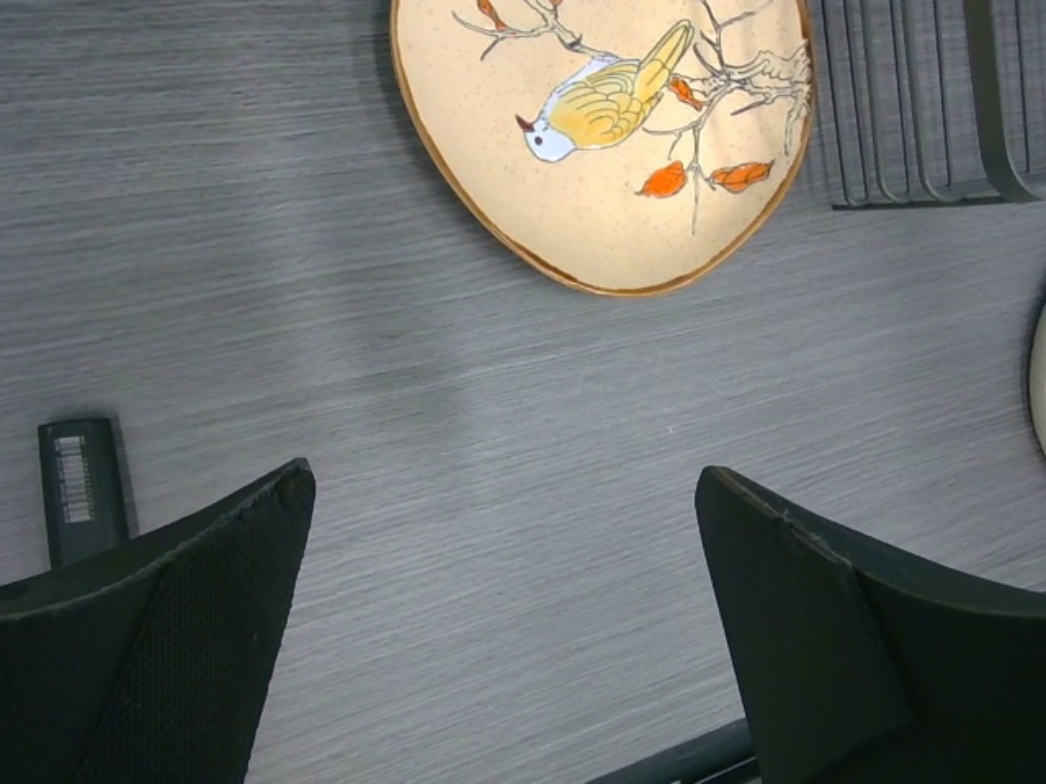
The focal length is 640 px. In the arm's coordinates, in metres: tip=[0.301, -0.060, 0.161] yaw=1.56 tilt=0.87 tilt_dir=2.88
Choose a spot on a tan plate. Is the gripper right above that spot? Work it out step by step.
Tan plate: at (623, 138)
Where the gripper would land: (419, 420)
Offset right in the picture ≈ 0.092 m
Offset up in the picture ≈ 0.131 m
Picture right, in the arm's axes = (cos(yaw), sin(yaw)) = (cos(1.56), sin(1.56)) = (0.011, 1.000)
Picture up, in the arm's axes = (-sin(yaw), cos(yaw)) = (-1.000, 0.011)
Move = offset right * picture right + offset up * picture up = 0.092 * (0.011, 1.000) + 0.131 * (-1.000, 0.011) = (-0.130, 0.093) m
New position = tip + move = (0.301, -0.060) + (-0.130, 0.093) = (0.171, 0.033) m
Length of the move = sqrt((-0.130)^2 + 0.093^2) = 0.160 m
Lined up (within 0.02 m)? 0.160 >= 0.02, so no
